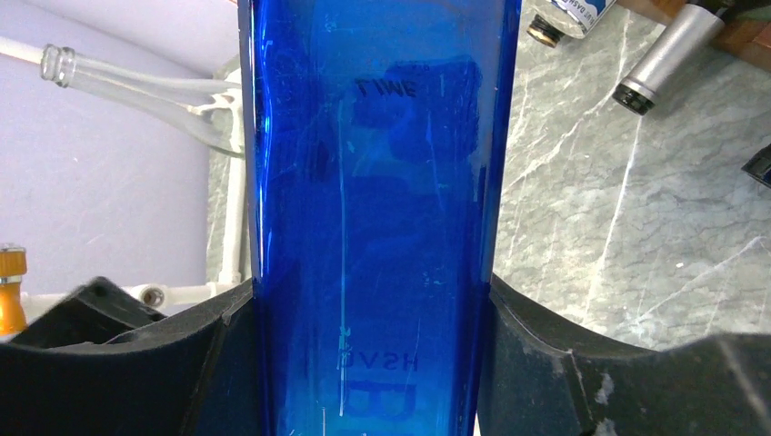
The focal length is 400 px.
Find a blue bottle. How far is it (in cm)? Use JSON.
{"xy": [378, 76], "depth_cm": 8.6}
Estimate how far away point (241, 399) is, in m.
0.093
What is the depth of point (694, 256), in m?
0.273
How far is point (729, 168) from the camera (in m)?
0.266
